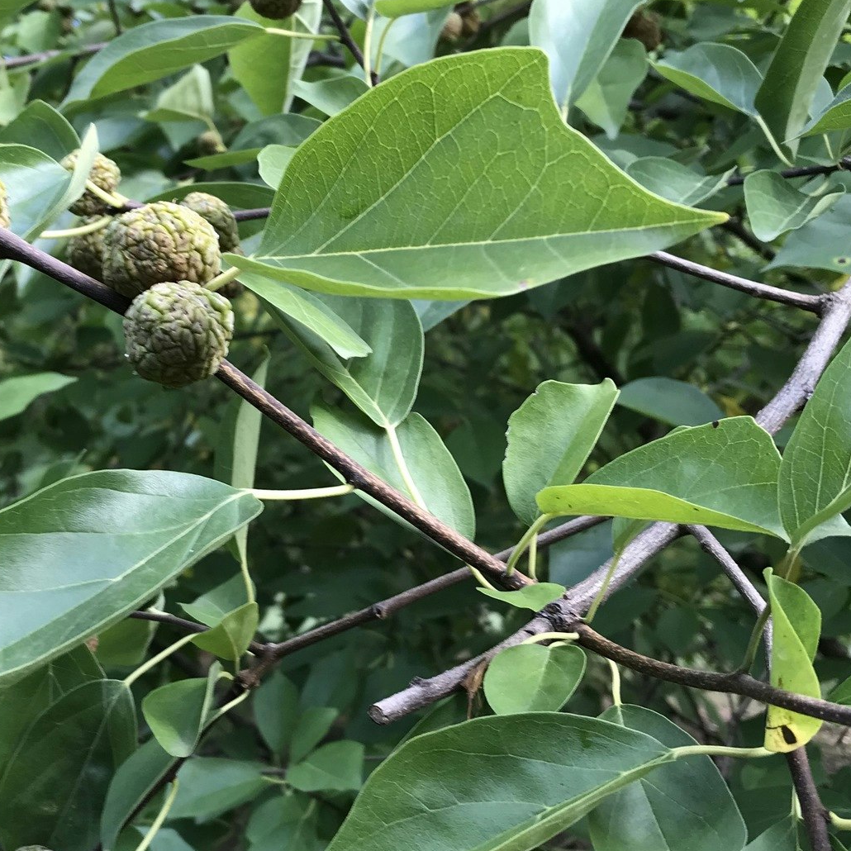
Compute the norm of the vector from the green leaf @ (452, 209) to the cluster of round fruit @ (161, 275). 6.5 cm
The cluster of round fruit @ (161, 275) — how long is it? 5.0 cm
